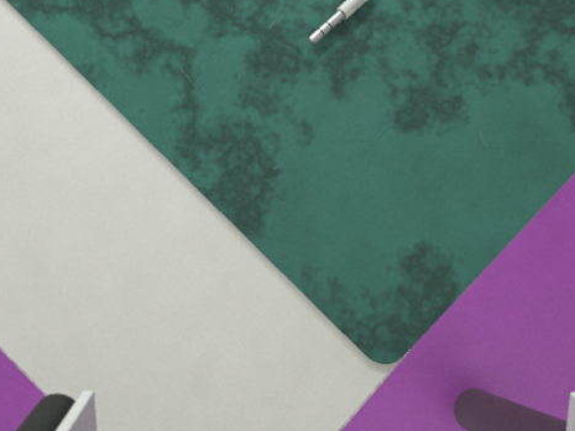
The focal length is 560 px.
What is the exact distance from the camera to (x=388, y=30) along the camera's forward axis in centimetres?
39.4

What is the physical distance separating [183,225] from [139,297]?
5.5 centimetres

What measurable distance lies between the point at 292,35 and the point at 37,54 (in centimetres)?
18.1

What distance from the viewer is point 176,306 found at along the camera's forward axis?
1.181 feet

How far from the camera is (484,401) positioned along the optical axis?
104.8cm

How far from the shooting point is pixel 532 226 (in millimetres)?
1237

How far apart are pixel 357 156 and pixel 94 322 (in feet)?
0.676

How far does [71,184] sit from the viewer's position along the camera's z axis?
373 mm

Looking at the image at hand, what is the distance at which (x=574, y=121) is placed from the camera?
384 millimetres

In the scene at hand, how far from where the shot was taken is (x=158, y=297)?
36.1 centimetres

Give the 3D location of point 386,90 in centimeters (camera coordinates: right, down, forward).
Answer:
(6.8, -8.6, 38.6)

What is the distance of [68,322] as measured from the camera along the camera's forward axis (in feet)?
1.171

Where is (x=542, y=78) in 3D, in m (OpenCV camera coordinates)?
(0.174, -0.094, 0.390)

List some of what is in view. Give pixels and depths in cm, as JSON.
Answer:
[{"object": "plug", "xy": [344, 11], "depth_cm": 38.6}]
